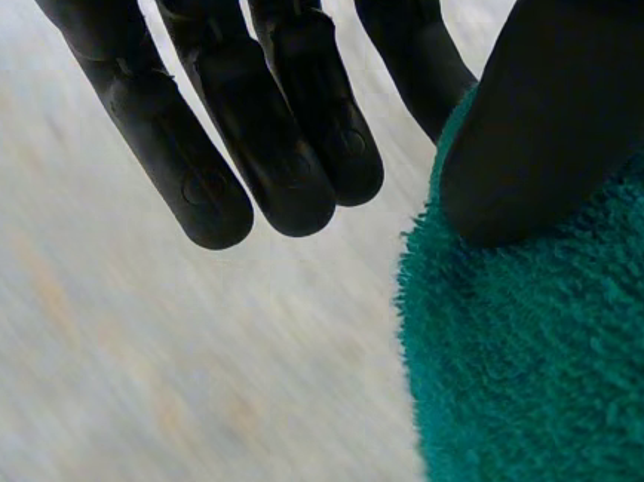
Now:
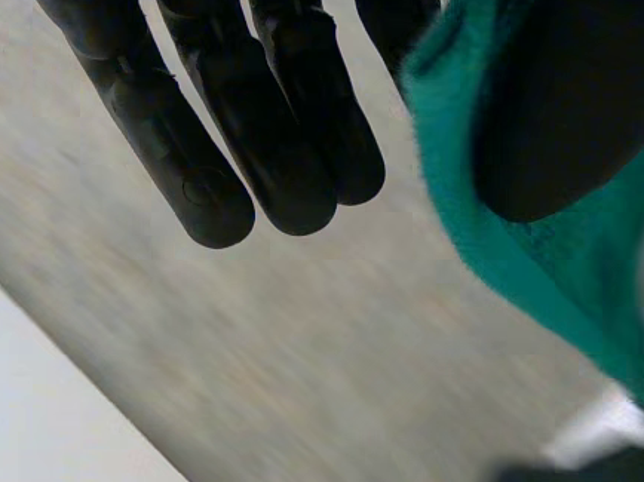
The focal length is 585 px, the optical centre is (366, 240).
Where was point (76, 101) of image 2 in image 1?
[33, 423]
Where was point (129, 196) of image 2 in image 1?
out of view
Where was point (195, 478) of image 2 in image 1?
out of view
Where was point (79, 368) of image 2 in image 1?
out of view
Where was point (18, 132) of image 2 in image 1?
out of view
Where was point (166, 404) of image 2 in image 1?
out of view
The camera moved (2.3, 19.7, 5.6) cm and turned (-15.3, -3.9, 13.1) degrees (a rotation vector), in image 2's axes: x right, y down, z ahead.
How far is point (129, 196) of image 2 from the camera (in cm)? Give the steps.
In image 1: out of view, so can't triangulate
Estimated depth ~ 50.1 cm
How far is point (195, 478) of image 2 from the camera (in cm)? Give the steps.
In image 1: out of view, so can't triangulate
Estimated depth ~ 50.3 cm
